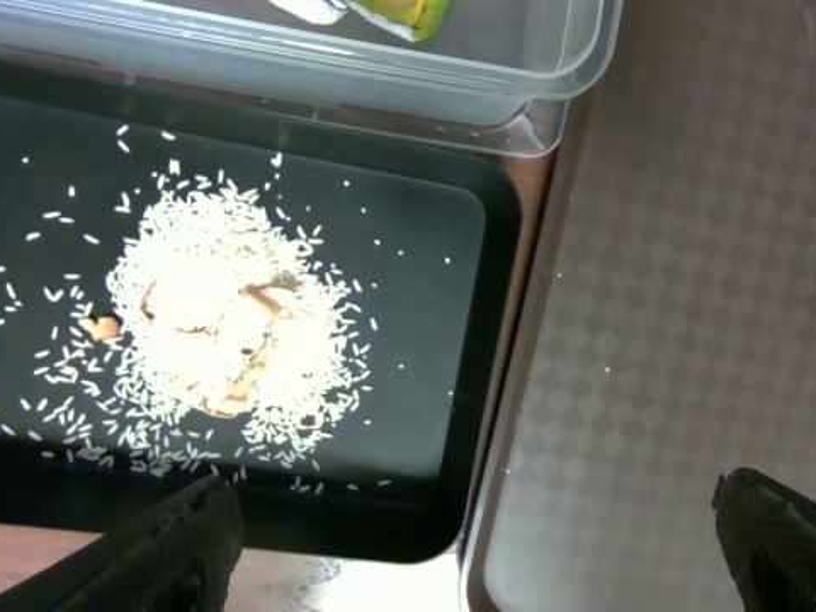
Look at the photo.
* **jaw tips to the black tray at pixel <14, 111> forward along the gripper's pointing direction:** 19 cm.
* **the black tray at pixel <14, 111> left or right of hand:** Left.
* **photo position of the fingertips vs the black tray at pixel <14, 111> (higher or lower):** Lower.
